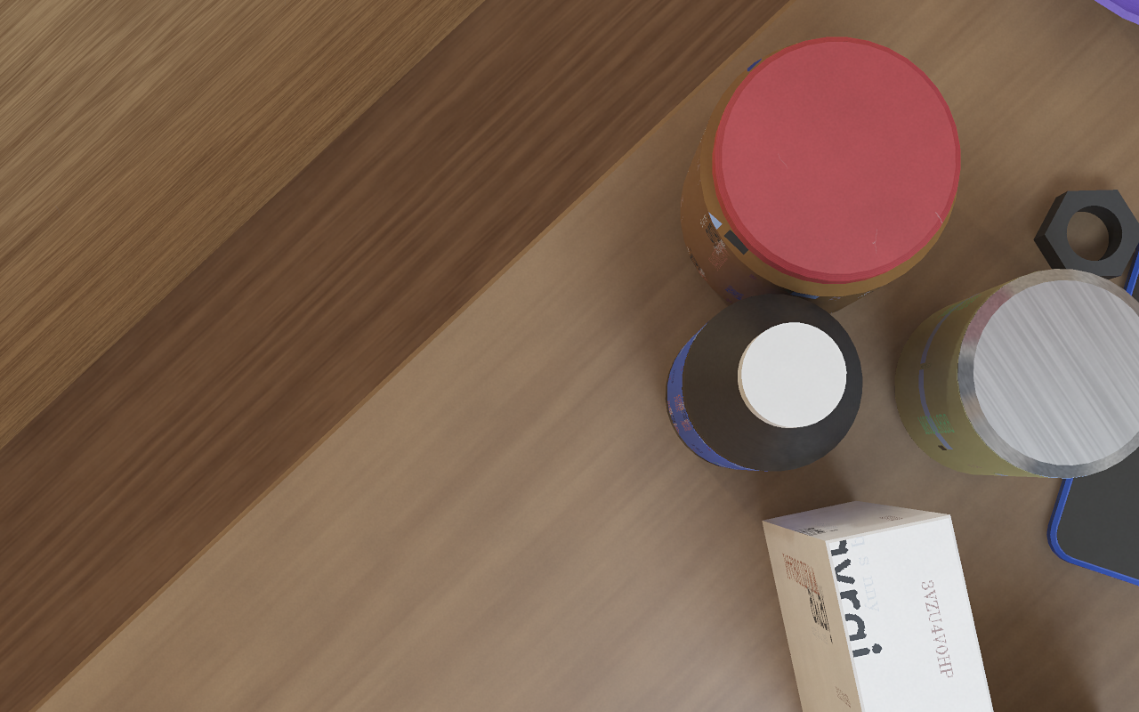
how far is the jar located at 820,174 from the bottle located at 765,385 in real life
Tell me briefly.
About 8.0 cm, straight-line.
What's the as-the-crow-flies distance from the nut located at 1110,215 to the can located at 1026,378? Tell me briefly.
Straight line: 14.1 cm.
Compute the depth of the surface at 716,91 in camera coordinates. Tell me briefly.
70.6 cm from the camera.
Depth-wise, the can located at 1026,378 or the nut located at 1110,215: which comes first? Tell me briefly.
The can is closer.
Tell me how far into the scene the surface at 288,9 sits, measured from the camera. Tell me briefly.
Close to 118.8 cm.
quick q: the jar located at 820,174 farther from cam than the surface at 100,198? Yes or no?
No
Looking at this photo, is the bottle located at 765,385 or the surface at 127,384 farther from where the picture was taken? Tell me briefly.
The surface at 127,384 is the farther one.
